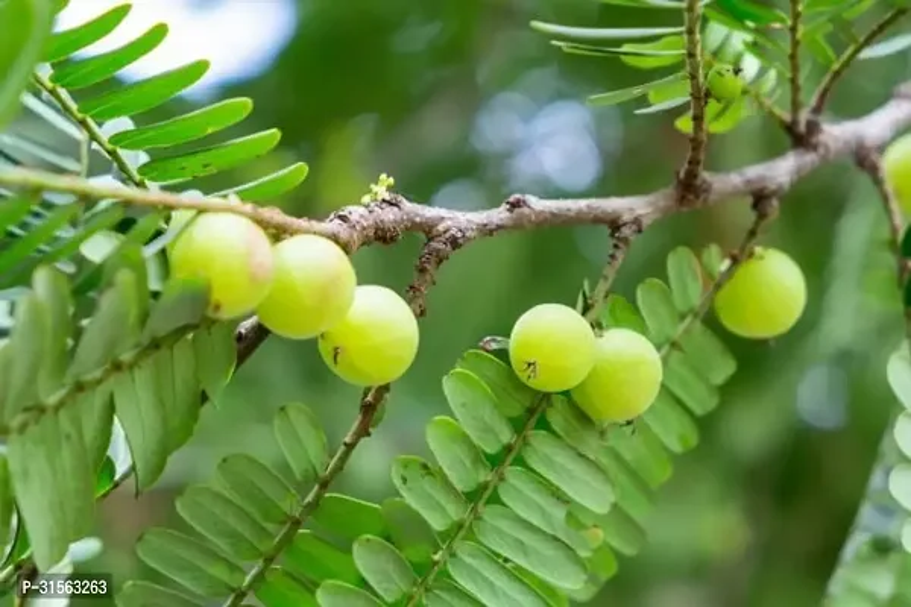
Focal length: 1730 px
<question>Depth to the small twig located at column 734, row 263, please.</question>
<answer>Approx. 19.2 inches</answer>
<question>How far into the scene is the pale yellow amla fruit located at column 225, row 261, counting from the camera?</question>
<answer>Approx. 14.0 inches</answer>
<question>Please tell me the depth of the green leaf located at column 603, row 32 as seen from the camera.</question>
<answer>Approx. 17.6 inches</answer>
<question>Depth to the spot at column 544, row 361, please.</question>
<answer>Approx. 16.4 inches</answer>
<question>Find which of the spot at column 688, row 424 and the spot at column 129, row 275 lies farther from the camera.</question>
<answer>The spot at column 688, row 424</answer>
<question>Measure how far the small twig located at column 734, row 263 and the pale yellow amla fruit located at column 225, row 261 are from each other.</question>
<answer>Approx. 7.2 inches</answer>
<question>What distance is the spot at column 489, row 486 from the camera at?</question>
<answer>Approx. 17.1 inches</answer>
